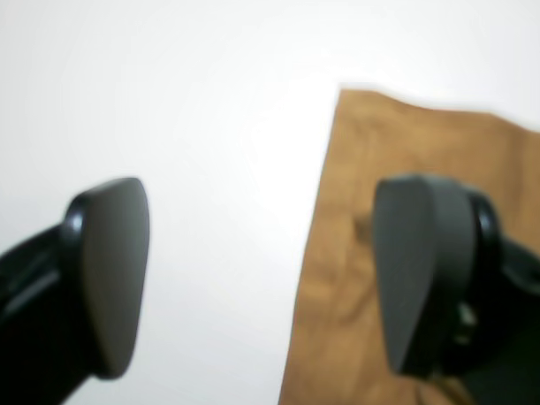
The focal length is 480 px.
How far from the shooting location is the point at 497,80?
0.812ft

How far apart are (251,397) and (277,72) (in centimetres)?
18.3

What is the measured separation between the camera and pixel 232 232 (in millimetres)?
258

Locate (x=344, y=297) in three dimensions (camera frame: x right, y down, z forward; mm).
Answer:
(35, 46, 227)

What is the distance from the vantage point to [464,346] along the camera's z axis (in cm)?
8.1

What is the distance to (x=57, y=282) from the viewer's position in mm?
76

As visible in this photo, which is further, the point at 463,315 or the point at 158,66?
the point at 158,66

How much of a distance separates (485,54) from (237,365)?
20.4cm

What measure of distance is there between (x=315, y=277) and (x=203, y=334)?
0.210 ft

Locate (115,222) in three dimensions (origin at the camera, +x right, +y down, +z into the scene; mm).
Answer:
(-29, 4, 90)

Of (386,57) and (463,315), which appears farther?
(386,57)

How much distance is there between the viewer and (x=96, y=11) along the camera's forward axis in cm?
35.9

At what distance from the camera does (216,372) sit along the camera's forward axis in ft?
0.757

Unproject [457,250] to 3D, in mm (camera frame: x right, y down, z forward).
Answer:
(30, 8, 75)

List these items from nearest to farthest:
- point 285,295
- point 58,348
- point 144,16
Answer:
point 58,348 → point 285,295 → point 144,16

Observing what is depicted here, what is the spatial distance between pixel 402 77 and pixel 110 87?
7.42 inches

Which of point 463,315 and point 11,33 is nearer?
point 463,315

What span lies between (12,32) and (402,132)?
0.312 metres

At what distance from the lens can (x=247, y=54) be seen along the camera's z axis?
0.301 m

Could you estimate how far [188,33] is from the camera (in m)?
0.323

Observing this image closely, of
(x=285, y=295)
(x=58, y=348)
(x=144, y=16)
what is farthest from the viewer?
(x=144, y=16)

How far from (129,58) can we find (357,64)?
155 millimetres

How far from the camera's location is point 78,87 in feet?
1.103
